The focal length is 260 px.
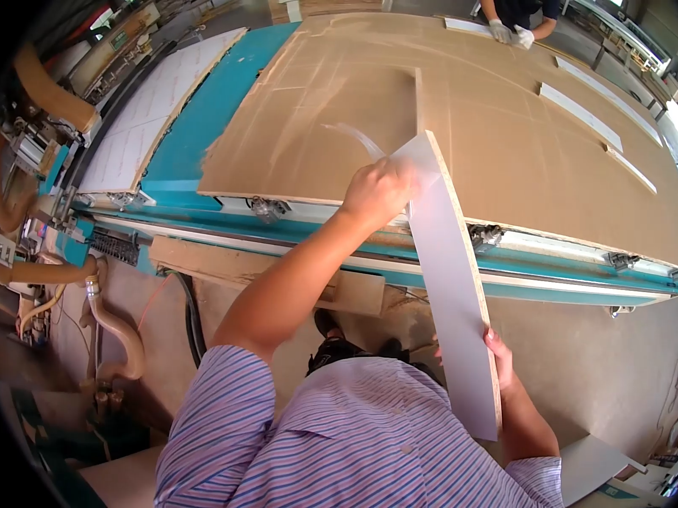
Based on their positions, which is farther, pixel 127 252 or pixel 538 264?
pixel 127 252

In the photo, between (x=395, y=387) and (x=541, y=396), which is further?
(x=541, y=396)

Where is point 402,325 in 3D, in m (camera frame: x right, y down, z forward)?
(0.321, 0.372, 1.278)

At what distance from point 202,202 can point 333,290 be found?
61.6cm

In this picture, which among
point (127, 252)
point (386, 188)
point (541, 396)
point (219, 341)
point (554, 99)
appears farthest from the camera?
point (127, 252)

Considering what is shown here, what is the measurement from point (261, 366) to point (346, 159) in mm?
558

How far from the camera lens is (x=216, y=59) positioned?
1.038 m

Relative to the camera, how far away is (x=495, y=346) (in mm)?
281

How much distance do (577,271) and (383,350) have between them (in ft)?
3.335

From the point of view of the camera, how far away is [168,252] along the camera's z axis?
3.804 ft

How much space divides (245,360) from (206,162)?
755mm

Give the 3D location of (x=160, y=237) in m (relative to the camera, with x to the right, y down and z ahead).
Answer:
(-1.020, -0.082, 1.217)

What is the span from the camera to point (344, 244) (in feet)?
1.171

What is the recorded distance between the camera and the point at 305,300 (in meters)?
0.315

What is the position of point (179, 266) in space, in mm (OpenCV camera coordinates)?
(-791, 65, 1106)

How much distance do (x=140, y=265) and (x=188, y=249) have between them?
69.1cm

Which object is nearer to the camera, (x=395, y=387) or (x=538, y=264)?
(x=395, y=387)

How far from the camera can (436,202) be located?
1.108 feet

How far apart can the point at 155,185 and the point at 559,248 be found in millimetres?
1516

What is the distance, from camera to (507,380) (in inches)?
11.35

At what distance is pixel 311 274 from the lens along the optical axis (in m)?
0.328

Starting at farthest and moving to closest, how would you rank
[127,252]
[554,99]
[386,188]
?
1. [127,252]
2. [554,99]
3. [386,188]

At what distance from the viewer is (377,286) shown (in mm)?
1006
